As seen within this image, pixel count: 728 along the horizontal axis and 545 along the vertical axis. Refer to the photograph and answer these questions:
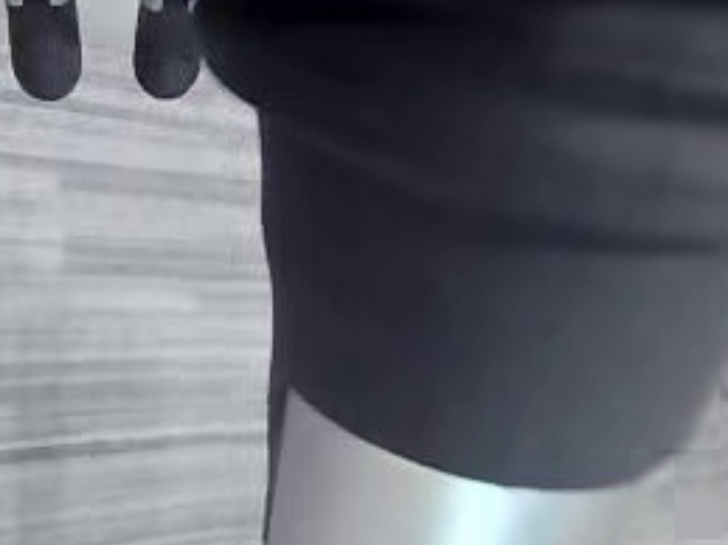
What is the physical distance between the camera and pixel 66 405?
65.2 cm

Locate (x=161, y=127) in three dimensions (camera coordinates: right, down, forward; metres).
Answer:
(-0.183, -0.130, 0.740)

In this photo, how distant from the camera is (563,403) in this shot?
2.42 inches

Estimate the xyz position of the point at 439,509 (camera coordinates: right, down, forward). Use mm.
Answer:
(5, 18, 70)

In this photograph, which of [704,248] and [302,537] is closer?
[704,248]

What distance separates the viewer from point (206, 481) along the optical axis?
744 mm

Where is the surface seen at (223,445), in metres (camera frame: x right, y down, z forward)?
(-0.128, 0.154, 0.760)

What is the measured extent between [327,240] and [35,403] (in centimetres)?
63.1

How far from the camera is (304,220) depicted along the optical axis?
0.06 meters

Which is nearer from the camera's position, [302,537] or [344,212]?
[344,212]

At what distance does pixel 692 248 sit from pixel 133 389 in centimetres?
68.4

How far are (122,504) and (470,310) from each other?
2.240 ft

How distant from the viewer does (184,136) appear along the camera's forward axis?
0.76 meters

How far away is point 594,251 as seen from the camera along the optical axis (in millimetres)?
55

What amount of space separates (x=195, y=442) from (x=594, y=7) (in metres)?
0.73

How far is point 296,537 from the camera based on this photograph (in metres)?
0.08

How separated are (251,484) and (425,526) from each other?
73.8cm

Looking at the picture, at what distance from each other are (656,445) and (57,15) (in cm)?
14.7

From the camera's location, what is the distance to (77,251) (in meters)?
0.67

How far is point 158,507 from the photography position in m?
0.71
